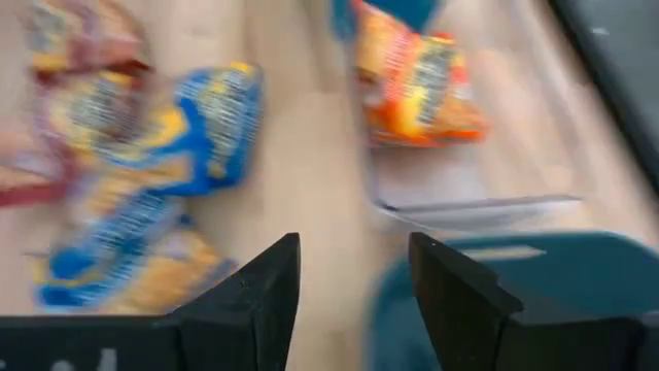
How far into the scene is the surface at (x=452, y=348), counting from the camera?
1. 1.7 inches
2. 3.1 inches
2. 3.1 inches
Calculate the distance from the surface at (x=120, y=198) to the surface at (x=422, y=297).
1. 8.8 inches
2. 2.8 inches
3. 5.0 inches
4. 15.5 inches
1. 8.8 inches
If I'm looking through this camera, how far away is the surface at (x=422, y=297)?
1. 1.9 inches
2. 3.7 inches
2. 3.7 inches
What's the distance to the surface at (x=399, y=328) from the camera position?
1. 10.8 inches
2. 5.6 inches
1. 10.8 inches
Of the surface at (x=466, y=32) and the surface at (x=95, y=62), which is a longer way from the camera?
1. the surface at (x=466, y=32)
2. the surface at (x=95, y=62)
1. the surface at (x=466, y=32)
